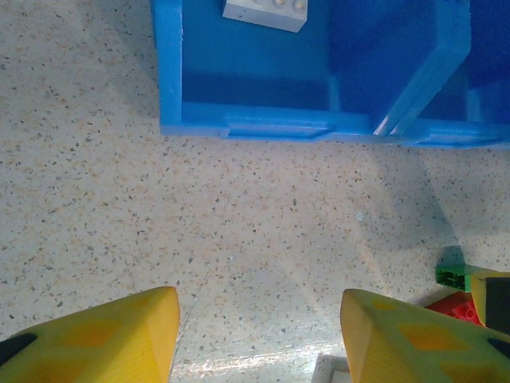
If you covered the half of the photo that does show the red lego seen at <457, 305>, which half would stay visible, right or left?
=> Left.
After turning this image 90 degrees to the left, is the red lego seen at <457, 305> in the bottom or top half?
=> Top.
